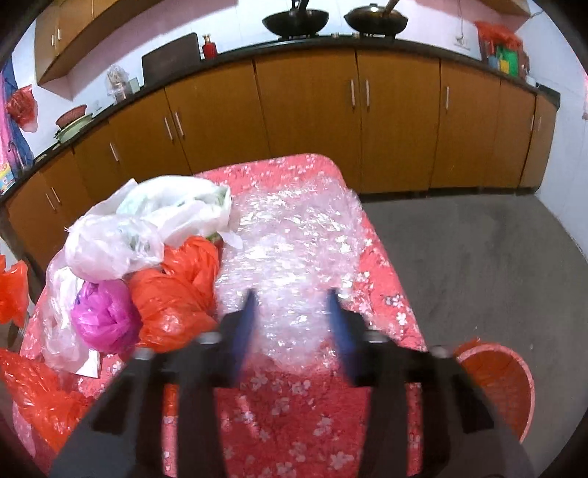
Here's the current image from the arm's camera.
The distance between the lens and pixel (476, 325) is 51.4 centimeters.
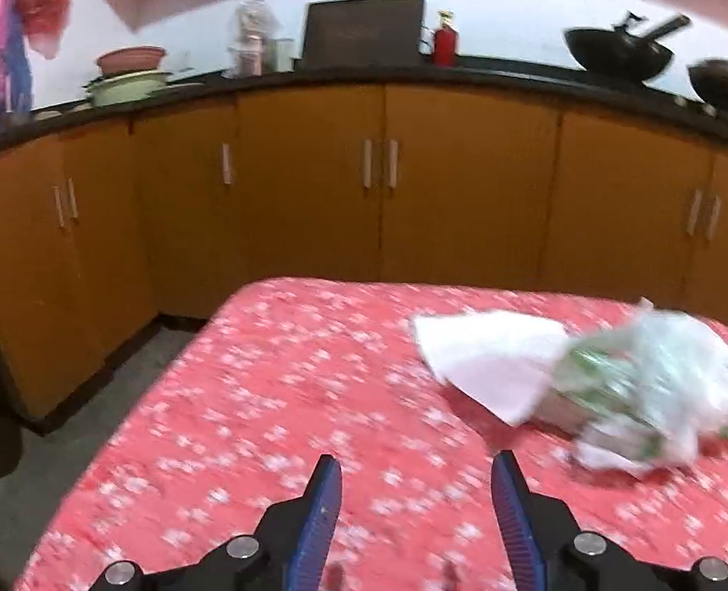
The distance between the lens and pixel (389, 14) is 124.1 centimeters.
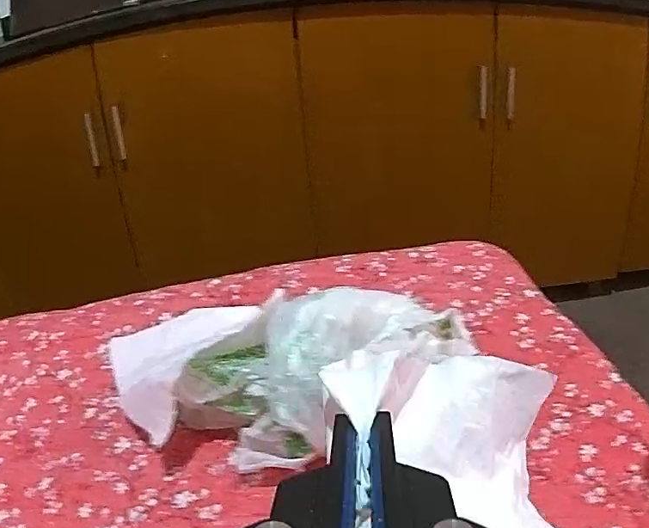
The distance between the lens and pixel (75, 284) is 109.0 centimeters.
